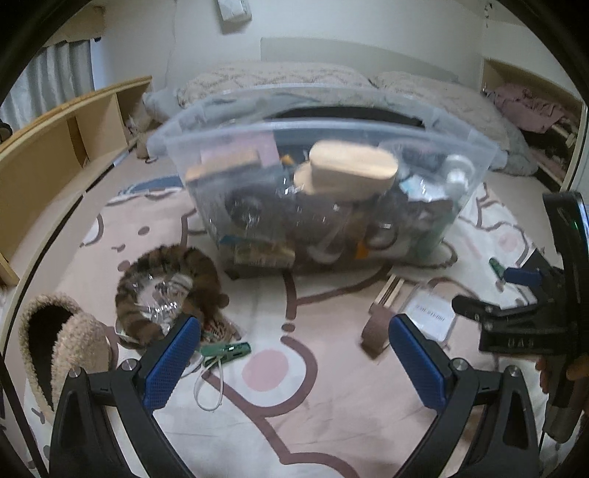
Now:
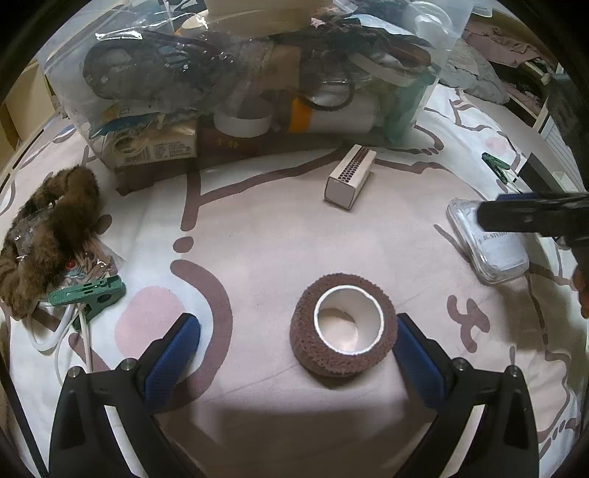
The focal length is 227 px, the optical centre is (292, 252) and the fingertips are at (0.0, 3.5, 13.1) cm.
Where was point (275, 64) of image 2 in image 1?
[353, 223]
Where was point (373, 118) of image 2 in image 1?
[408, 249]
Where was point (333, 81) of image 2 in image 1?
[385, 227]
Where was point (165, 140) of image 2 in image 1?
[274, 256]
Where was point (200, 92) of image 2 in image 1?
[303, 235]
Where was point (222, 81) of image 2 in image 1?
[318, 231]
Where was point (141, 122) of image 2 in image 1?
[261, 244]
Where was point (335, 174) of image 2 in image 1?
[378, 299]
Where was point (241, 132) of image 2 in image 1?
[324, 260]
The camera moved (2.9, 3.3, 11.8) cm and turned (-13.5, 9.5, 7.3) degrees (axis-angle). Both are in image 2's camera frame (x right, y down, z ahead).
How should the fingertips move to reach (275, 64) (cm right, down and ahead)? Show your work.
In image 1: (353, 223)
Lens distortion: too large to triangulate
Estimated depth ~ 11.1 cm
Right of the camera ~ -1.1 cm
Down from the camera ~ -12.4 cm
From the fingertips = (right, down, depth) - fingertips = (-1.1, -12.4, 11.1) - (0.0, 3.5, 13.1) = (-1.1, -15.9, -2.0) cm
Between the fingers? no
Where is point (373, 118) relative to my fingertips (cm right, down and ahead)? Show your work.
In image 1: (408, 249)
Lens distortion: too large to triangulate
Estimated depth ~ 17.1 cm
Right of the camera ~ 7.4 cm
Down from the camera ~ -12.2 cm
From the fingertips = (right, down, depth) - fingertips = (7.4, -12.2, 17.1) - (0.0, 3.5, 13.1) = (7.4, -15.7, 4.0) cm
Between the fingers? no
